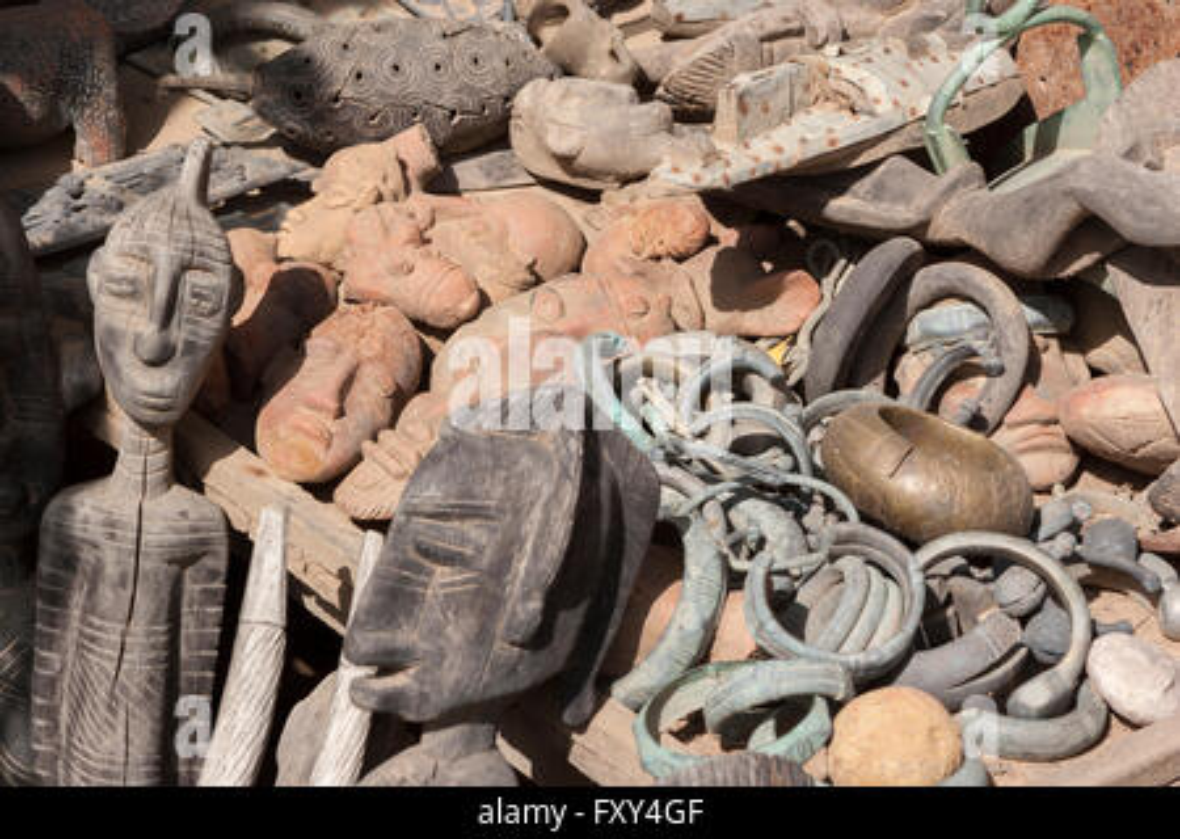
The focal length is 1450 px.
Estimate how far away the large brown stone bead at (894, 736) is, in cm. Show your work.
Edge pixels: (827, 747), (963, 747)
Physical size ~ 27.4 cm
Size in the image = 963 - 827 = 136 px
Distance from the camera = focal length * physical size / size in the image = 1450 * 27.4 / 136 = 292.1 cm
